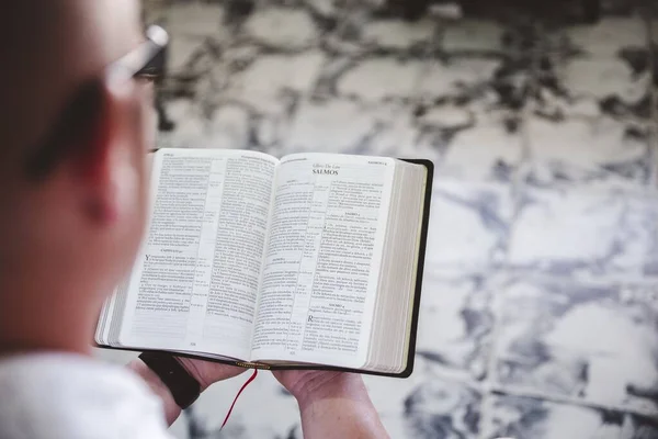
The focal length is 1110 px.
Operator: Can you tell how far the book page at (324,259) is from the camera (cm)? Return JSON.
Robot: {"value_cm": 92.5}
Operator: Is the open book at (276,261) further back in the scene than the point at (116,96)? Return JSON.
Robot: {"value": true}
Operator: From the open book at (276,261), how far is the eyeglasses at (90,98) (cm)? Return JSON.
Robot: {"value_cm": 37.4}
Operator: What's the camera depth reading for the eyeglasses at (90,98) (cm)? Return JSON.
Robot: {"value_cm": 58.5}
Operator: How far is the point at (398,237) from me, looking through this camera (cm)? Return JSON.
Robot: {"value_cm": 92.6}
